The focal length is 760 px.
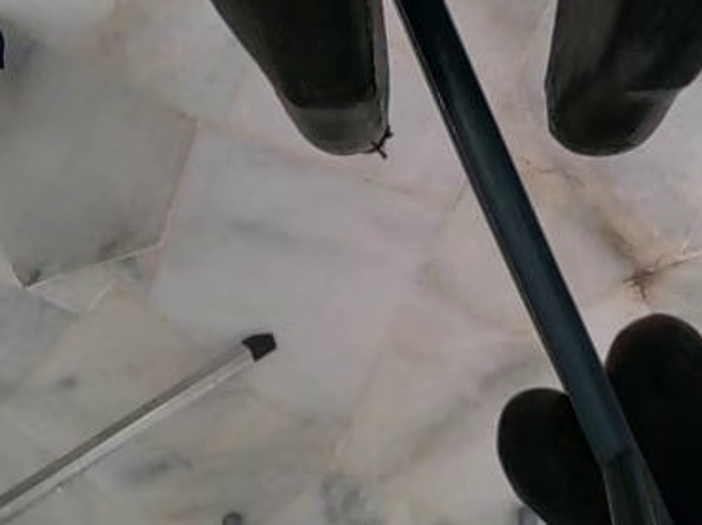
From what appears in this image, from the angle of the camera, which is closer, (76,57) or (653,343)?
(653,343)

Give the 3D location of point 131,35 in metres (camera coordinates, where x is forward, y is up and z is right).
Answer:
(0.789, 0.235, -0.224)

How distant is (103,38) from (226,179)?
0.191 meters

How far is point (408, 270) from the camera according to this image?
2.740 ft

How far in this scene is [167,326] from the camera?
94.5 centimetres

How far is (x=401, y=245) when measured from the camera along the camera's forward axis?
824 mm

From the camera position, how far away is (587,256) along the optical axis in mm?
778

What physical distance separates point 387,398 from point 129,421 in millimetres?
289

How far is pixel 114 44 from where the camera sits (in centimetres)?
79.8

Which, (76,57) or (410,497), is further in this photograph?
(410,497)

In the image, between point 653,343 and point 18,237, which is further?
point 18,237

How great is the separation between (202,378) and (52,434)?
32.6cm

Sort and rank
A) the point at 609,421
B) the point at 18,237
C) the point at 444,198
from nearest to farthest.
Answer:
the point at 609,421
the point at 444,198
the point at 18,237

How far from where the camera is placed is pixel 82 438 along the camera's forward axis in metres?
1.055

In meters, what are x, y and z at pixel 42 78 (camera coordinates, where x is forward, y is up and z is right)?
(0.835, 0.199, -0.330)

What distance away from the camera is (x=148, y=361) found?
975mm

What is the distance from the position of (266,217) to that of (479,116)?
760 mm

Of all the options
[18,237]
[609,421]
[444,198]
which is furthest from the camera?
[18,237]

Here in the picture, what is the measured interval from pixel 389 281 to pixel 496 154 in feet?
2.463

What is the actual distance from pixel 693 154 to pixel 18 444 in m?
0.937

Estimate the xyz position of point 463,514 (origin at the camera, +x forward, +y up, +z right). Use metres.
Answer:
(0.975, -0.317, 0.144)

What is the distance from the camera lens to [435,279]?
83.3 cm

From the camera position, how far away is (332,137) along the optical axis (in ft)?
0.358
